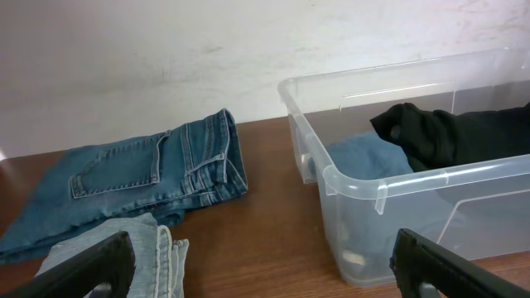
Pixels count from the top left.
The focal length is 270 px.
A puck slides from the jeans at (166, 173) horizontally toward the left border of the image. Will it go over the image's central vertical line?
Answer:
no
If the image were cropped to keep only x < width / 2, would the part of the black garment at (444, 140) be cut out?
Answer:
yes
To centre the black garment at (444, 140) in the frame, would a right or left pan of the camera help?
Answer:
right
